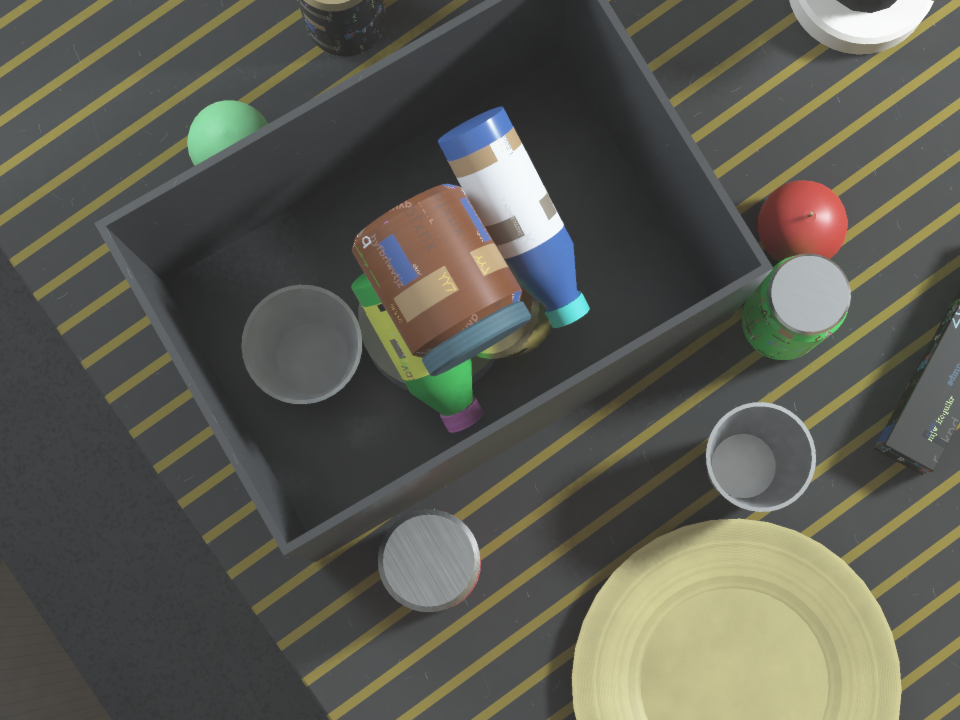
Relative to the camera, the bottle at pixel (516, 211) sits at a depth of 4.1 ft.
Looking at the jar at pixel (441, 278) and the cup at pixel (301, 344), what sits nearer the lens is the jar.
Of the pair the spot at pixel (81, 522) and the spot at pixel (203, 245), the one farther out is the spot at pixel (81, 522).
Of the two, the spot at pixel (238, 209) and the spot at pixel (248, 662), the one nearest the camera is the spot at pixel (238, 209).
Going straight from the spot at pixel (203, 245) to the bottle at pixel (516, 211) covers 0.9 ft.
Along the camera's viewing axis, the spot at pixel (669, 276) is 4.7 ft out.
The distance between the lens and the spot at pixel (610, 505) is 4.6 ft.
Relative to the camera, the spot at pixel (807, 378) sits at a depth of 4.7 ft.
